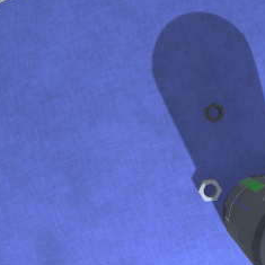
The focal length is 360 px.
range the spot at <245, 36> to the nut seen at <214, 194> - 156 millimetres.
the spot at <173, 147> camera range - 329 millimetres.
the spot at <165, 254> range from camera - 331 millimetres.
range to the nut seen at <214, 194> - 321 millimetres.
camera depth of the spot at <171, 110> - 329 millimetres.
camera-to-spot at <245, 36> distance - 325 millimetres.
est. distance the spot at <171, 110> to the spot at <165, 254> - 138 millimetres.
